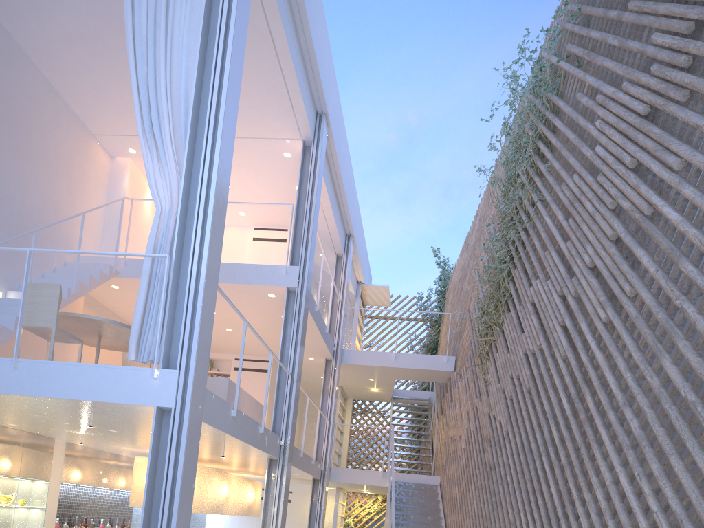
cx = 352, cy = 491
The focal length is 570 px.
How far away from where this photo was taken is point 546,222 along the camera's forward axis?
3101 millimetres

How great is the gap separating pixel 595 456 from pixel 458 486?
2.83m

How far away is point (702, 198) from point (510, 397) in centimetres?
194

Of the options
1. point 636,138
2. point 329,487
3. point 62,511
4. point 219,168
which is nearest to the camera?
point 636,138

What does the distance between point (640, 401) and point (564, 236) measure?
1.54 meters

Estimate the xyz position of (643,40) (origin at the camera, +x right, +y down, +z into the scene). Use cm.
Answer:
(115, -178, 223)

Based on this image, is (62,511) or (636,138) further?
(62,511)

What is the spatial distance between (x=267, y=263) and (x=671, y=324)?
15.8 ft

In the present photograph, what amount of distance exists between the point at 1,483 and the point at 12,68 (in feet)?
8.98

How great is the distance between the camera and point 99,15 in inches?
136

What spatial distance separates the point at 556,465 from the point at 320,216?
4.07 meters

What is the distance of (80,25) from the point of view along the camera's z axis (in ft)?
11.6

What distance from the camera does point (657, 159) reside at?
193 cm

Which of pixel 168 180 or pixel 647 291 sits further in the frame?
pixel 168 180

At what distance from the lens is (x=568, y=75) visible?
320cm

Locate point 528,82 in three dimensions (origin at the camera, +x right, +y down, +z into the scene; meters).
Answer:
(1.17, -2.72, 3.76)

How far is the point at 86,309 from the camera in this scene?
4.94 m

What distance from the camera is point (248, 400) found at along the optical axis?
4.49 m

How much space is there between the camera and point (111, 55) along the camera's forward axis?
12.3ft

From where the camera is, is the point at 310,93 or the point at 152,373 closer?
the point at 152,373

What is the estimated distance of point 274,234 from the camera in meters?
5.79

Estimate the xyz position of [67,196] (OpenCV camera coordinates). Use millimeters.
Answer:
(-2196, -2280, 4369)

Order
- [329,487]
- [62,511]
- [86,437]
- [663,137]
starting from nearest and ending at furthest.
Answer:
[663,137] < [86,437] < [62,511] < [329,487]
